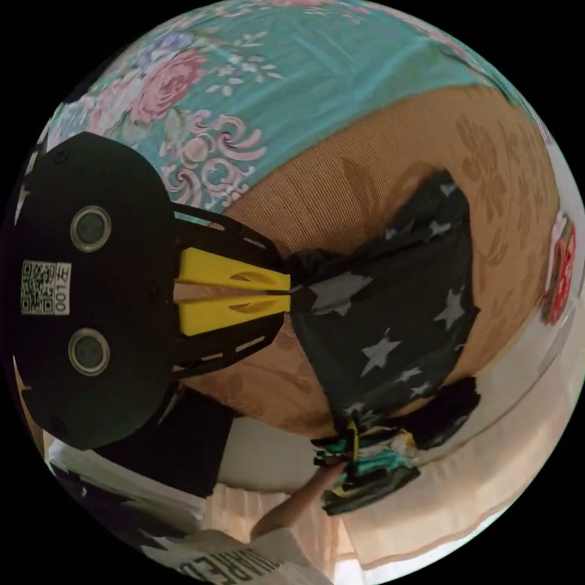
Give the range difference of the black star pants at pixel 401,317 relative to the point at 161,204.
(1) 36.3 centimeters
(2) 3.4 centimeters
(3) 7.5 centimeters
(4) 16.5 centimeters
(4) 16.5 centimeters
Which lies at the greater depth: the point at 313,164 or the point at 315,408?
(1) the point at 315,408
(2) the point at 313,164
(1) the point at 315,408
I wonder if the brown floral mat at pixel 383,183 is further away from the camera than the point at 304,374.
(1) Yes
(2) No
(2) No
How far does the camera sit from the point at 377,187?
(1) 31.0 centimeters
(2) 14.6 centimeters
(2) 14.6 centimeters
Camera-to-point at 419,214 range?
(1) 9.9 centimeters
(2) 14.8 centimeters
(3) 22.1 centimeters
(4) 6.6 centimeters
(2) 14.8 centimeters
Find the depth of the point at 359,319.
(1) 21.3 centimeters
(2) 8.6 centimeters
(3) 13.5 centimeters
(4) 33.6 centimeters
(1) 21.3 centimeters
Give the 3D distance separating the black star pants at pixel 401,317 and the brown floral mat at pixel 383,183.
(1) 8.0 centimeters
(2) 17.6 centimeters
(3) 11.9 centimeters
(2) 17.6 centimeters
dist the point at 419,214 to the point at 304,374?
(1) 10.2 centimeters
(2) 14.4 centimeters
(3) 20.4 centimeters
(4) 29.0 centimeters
(4) 29.0 centimeters
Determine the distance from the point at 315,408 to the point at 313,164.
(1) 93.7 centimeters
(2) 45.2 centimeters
(2) 45.2 centimeters
